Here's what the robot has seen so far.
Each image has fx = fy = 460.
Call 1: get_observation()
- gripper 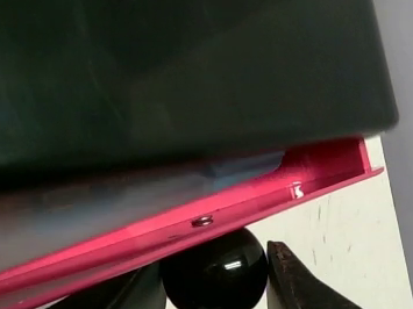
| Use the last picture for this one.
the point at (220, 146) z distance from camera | 0.099 m. |
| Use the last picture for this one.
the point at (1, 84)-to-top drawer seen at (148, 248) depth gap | 0.056 m. |
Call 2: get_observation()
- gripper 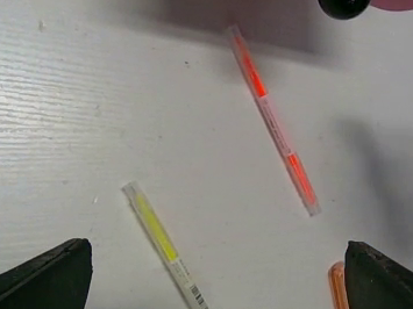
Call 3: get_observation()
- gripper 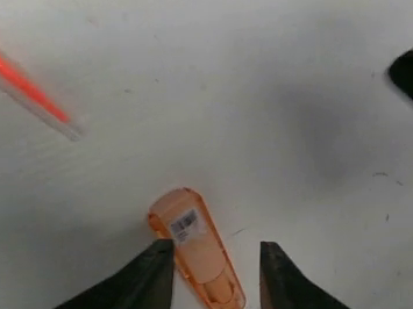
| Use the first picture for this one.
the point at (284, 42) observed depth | 0.122 m. |
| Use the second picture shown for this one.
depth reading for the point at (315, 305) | 0.347 m. |
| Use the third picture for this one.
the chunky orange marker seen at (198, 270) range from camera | 0.225 m. |
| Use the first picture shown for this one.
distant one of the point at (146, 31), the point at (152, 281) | The point at (152, 281). |
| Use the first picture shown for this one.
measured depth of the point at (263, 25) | 0.116 m. |
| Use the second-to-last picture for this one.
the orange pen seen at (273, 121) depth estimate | 0.333 m. |
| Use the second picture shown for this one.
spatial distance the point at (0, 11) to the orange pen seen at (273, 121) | 0.184 m. |
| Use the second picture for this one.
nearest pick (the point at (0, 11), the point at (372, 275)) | The point at (372, 275). |
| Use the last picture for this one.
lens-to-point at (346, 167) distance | 0.280 m. |
